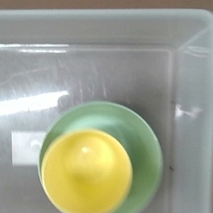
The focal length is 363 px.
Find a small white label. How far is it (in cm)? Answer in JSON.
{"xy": [24, 146], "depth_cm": 39.1}
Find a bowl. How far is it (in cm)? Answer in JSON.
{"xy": [144, 155], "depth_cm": 34.5}
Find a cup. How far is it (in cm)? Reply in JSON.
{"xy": [87, 172], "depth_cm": 30.7}
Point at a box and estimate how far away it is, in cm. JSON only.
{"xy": [15, 14], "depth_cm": 27.8}
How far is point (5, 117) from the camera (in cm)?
38.7
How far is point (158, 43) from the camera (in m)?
0.37
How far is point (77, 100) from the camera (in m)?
0.39
